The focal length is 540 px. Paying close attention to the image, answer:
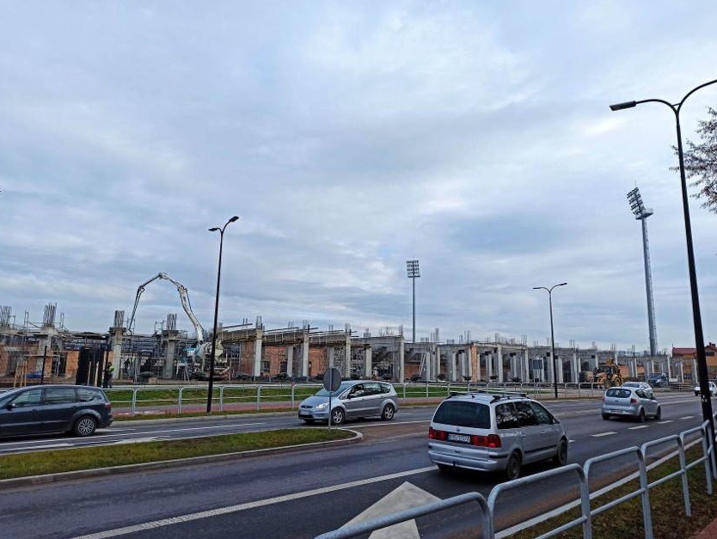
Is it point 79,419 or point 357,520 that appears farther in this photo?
point 79,419

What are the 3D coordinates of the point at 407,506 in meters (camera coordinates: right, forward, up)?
(0.76, 8.26, -3.67)

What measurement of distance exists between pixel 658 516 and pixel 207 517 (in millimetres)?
6463

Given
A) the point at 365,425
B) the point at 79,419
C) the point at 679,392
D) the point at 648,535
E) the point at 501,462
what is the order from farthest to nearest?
the point at 679,392, the point at 365,425, the point at 79,419, the point at 501,462, the point at 648,535

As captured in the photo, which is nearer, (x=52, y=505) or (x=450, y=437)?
(x=52, y=505)

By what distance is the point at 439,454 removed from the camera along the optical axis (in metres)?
10.6

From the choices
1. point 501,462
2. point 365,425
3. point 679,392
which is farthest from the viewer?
point 679,392

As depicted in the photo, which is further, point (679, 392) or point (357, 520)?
point (679, 392)

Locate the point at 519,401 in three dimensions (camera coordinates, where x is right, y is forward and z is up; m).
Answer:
(3.38, 11.23, -2.78)

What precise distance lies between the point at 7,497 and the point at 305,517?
4.93 metres

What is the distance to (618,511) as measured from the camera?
7.43 m

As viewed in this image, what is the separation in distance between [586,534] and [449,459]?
4.88 meters

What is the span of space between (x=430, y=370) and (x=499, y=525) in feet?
228

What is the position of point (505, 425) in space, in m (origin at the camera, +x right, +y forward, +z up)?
(2.83, 10.34, -3.03)

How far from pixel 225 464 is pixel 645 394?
67.7ft

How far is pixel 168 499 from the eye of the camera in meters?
8.55

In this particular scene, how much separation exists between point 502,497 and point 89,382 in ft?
87.8

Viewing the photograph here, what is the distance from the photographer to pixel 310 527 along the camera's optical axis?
723 cm

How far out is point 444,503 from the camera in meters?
3.87

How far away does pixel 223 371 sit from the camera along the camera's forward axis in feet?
183

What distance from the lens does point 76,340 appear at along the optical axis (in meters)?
59.3

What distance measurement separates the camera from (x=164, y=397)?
32047mm

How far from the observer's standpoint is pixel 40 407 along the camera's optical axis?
1547 cm
